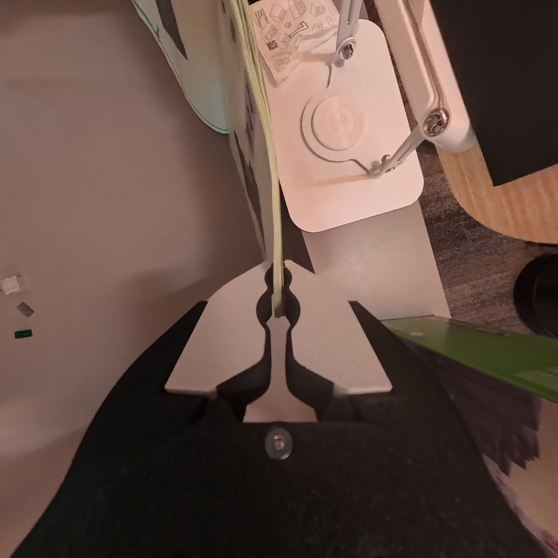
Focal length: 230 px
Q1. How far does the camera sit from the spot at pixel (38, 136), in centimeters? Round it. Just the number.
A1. 27

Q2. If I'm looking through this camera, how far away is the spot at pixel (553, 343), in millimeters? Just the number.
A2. 168

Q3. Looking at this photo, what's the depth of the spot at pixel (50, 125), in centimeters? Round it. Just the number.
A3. 27

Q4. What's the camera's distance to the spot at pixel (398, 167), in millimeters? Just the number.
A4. 281

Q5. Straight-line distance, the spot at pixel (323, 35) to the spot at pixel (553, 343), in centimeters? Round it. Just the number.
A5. 37

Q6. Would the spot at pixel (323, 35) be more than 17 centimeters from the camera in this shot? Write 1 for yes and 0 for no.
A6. 1

